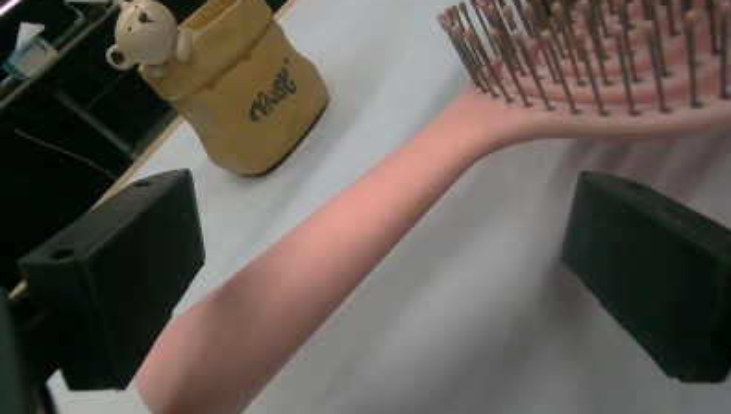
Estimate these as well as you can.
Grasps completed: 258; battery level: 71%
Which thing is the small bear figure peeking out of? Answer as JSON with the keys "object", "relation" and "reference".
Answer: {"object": "bear figure", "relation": "in", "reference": "yellow bag-shaped holder"}
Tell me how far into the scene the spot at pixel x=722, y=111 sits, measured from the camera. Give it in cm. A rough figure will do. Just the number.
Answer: 7
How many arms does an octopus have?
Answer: An octopus has eight arms.
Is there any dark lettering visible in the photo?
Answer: Yes, there is dark lettering visible.
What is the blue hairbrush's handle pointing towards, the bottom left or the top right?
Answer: The hairbrush is pink, not blue; its handle points to the bottom left.
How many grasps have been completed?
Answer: 258 grasps have been completed.
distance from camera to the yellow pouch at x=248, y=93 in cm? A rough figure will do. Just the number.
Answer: 21
